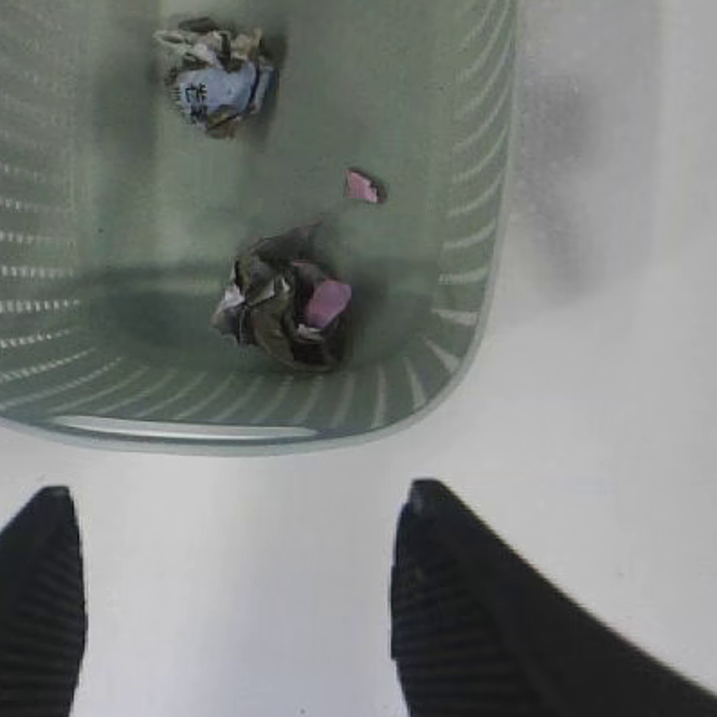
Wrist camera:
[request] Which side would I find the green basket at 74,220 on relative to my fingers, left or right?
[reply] Left.
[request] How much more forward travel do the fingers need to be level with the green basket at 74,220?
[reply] 20.0 centimeters.
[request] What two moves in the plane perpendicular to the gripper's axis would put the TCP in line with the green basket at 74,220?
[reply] Left 5.1 centimeters, down 2.2 centimeters.
